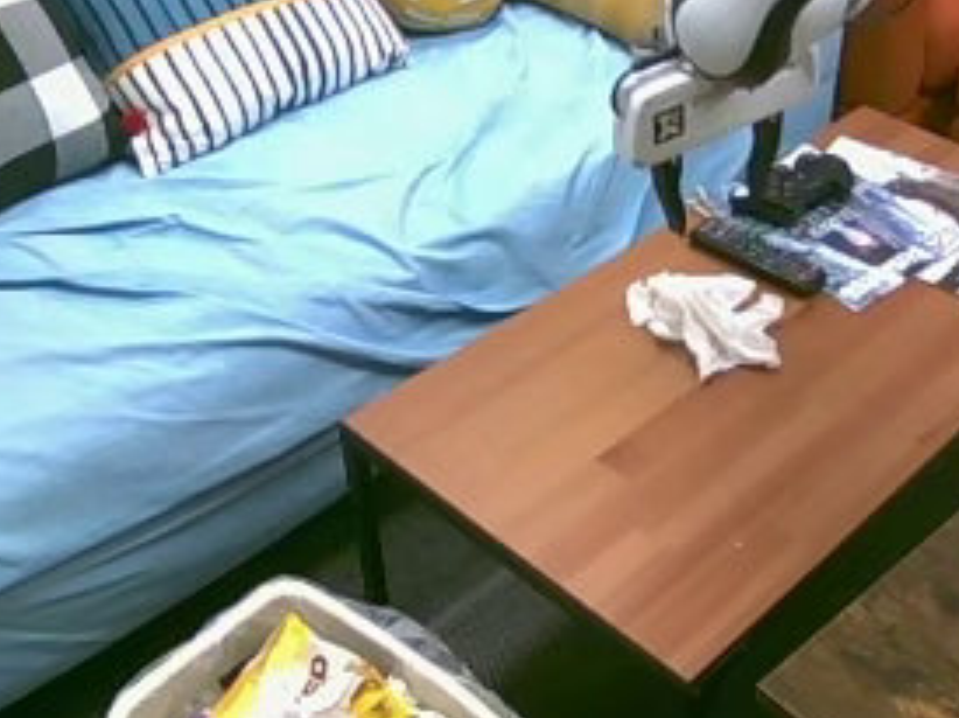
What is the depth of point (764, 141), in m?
1.244
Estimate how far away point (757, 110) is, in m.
1.207
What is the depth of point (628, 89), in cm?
113.0
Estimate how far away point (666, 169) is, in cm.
119.3
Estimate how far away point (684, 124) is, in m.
1.166
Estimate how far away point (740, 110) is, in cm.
119.5
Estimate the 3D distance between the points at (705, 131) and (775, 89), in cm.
7.6
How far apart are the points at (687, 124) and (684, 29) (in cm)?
18.7
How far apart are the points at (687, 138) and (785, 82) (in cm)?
10.6
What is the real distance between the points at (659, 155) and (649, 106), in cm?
5.3
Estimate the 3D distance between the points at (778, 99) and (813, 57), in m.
0.047
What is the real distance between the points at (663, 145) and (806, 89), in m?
0.153
